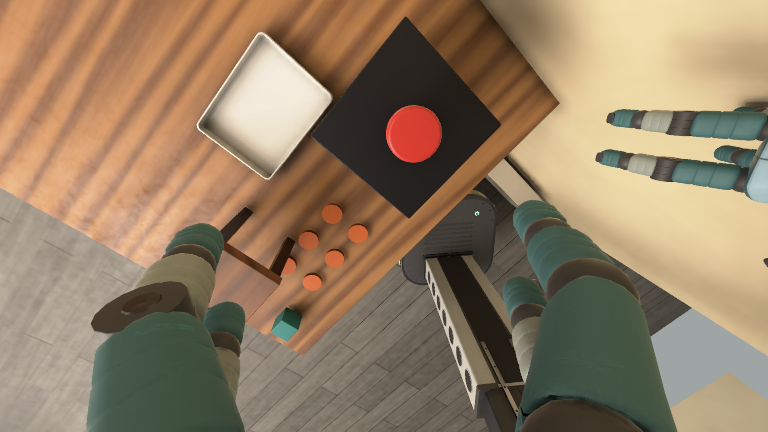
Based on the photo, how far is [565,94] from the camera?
0.528m

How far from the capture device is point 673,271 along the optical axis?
846mm

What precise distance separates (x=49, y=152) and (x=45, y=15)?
0.225 metres

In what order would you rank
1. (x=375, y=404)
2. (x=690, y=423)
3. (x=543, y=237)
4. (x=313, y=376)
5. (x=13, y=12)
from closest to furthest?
(x=543, y=237) → (x=13, y=12) → (x=313, y=376) → (x=375, y=404) → (x=690, y=423)

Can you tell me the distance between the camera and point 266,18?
48.1cm

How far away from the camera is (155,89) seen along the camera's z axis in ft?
1.665

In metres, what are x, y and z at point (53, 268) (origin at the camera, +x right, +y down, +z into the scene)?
(-1.670, 0.265, 1.487)

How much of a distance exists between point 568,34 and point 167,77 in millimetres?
629

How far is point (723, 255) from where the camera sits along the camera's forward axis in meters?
0.558

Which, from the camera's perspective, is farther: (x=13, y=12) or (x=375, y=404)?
(x=375, y=404)

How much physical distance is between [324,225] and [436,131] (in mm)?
391

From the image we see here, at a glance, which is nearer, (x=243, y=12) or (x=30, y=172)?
(x=243, y=12)

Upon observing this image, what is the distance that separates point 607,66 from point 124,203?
0.846m

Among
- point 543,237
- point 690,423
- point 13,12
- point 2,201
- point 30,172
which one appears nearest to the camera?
point 543,237

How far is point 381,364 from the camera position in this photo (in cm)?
190.9

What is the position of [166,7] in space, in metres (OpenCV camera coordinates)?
(-0.344, -0.330, 0.466)

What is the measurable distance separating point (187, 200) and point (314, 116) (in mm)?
306

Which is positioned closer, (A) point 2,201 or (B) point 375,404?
(A) point 2,201

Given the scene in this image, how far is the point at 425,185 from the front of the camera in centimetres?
36.9

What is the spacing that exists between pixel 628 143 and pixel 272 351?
1.948 meters

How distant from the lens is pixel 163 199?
58.0cm

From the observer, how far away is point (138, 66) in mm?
493

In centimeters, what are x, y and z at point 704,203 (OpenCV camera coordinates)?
(51.4, -2.0, 47.2)
